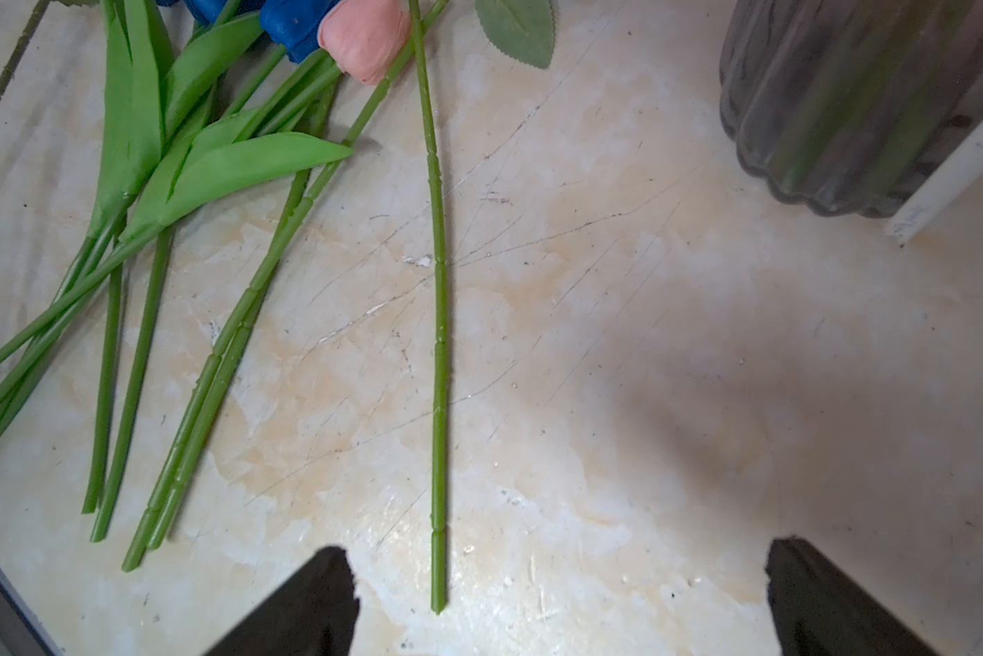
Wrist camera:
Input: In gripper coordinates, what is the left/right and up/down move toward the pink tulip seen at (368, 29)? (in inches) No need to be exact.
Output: The gripper should go 4 inches left and 4 inches up.
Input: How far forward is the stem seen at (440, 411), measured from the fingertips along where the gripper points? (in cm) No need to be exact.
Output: 10 centimeters from the fingertips.
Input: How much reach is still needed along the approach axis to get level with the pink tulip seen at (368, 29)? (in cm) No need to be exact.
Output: Still 19 centimeters.
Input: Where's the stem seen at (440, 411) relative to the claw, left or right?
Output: Left, I think.
